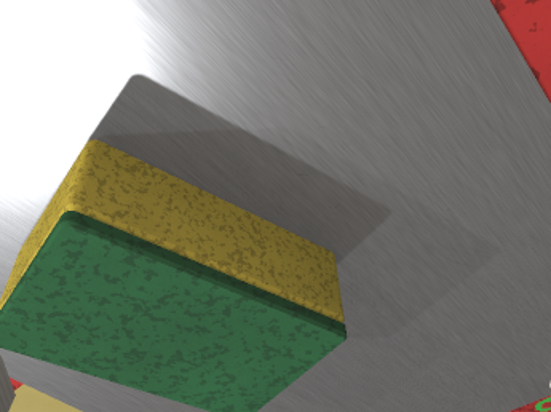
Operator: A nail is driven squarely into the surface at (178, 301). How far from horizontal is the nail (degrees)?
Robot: 90°.
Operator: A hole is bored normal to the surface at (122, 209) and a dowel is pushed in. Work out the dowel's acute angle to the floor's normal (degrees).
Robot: 90°.
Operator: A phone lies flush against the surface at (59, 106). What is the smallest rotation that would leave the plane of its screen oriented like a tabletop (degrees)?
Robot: 0°.
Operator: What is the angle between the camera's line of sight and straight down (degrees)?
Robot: 42°.
